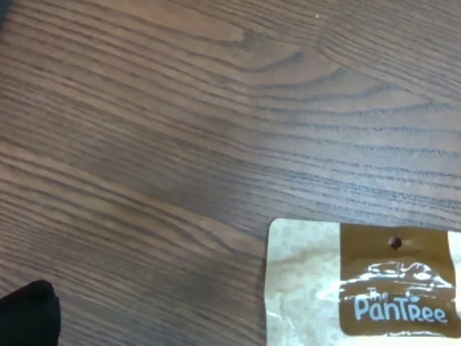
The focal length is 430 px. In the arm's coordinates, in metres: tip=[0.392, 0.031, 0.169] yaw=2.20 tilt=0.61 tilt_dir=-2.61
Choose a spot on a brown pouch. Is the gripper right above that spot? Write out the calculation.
Brown pouch: at (390, 297)
Going straight down, the gripper lands at: (255, 248)
Gap right in the picture: about 0.077 m
Gap up in the picture: about -0.025 m
Picture right, in the arm's axes = (cos(yaw), sin(yaw)) = (cos(2.20), sin(2.20)) = (-0.589, 0.808)
Picture up, in the arm's axes = (-sin(yaw), cos(yaw)) = (-0.808, -0.589)
Move = gap right * picture right + gap up * picture up = 0.077 * (-0.589, 0.808) + (-0.025) * (-0.808, -0.589) = (-0.025, 0.077) m
New position = tip + move = (0.392, 0.031) + (-0.025, 0.077) = (0.367, 0.108) m
Distance to move = sqrt((-0.025)^2 + 0.077^2) = 0.081 m
Lined up (within 0.02 m)? 0.081 >= 0.02, so no
